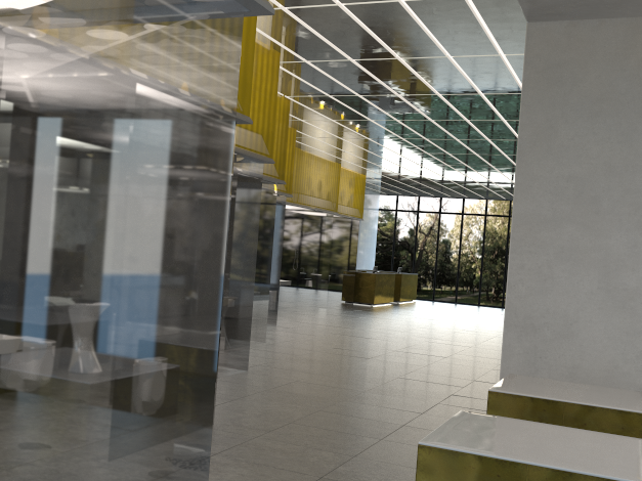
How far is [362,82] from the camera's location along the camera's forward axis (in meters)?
18.8

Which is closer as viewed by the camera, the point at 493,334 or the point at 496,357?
the point at 496,357

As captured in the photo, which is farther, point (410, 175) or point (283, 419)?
point (410, 175)

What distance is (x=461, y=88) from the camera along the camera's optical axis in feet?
62.6

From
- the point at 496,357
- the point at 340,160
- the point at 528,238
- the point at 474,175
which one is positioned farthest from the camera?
the point at 474,175

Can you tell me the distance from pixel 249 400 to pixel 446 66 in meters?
7.56

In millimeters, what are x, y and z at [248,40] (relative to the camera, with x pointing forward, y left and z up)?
(10979, 898, 2504)

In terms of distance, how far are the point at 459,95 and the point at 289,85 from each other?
11.9 ft

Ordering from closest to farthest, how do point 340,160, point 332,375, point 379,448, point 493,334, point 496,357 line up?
1. point 379,448
2. point 332,375
3. point 496,357
4. point 493,334
5. point 340,160

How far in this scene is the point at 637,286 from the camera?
1121 cm

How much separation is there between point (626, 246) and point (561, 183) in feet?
3.35

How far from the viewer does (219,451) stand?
31.7ft

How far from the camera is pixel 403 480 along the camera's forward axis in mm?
9455

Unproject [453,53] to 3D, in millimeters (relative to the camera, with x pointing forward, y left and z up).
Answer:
(15915, -2221, 3231)

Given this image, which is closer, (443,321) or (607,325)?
(607,325)

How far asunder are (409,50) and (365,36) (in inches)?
47.9

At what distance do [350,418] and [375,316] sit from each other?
855 inches

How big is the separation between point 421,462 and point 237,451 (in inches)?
173

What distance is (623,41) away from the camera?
37.2 ft

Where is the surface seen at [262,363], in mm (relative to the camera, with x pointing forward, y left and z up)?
(17416, 1166, -2439)

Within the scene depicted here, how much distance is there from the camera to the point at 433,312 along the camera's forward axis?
40.6 meters

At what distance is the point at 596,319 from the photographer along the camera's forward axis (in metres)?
11.3

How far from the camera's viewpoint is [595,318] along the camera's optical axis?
11.3m
